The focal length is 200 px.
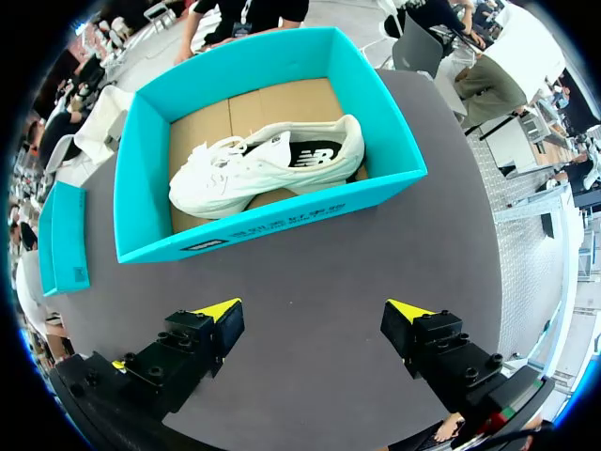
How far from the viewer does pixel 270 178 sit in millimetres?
210

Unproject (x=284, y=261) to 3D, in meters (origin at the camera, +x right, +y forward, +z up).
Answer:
(-0.046, 0.299, -0.047)

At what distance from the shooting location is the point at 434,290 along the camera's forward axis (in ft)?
1.008

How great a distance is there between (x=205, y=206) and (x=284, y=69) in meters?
0.291

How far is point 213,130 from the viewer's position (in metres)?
0.304

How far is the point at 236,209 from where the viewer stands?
0.263 meters

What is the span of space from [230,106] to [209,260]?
29.5cm

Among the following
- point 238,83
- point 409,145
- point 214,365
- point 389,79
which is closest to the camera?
point 214,365

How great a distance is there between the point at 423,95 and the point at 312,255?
18.46 inches

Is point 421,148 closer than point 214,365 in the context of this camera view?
No

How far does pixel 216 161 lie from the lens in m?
0.218

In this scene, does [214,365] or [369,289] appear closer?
[214,365]

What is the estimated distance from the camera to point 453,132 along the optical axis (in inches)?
13.65

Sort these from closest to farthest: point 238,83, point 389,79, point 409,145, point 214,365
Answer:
point 214,365, point 409,145, point 238,83, point 389,79

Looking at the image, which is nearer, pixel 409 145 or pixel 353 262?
pixel 409 145

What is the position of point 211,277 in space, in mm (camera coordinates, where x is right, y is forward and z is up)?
(-169, 290, -77)

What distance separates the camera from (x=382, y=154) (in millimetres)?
245

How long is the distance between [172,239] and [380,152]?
27.3 centimetres

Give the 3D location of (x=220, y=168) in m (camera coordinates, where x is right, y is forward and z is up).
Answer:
(-0.113, 0.211, 0.075)

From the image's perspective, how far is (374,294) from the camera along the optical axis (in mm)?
302

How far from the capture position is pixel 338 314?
296 millimetres

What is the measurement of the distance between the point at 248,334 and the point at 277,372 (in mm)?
89

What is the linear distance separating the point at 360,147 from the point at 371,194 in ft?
0.182
